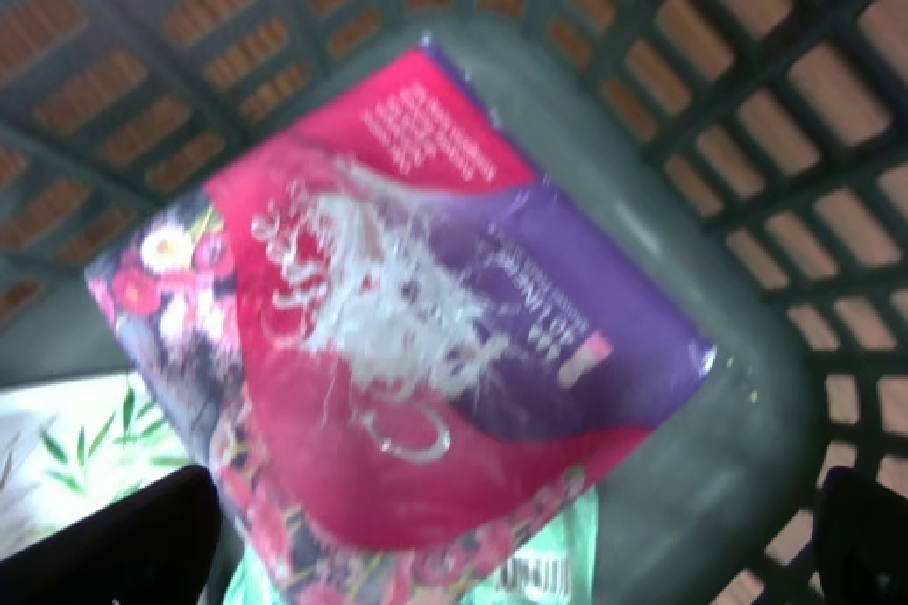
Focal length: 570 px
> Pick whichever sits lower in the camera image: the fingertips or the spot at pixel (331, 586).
the spot at pixel (331, 586)
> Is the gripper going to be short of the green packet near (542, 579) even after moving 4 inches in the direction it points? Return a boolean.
false
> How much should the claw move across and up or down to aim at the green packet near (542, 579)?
right by 0.5 inches / down by 3.8 inches
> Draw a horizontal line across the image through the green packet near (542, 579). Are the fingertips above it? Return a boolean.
true
